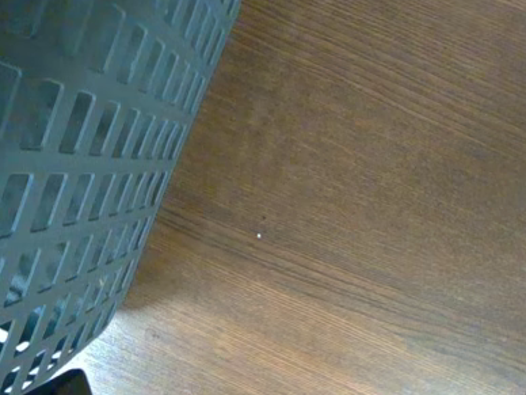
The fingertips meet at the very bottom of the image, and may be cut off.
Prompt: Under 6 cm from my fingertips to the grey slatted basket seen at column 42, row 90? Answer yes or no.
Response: no

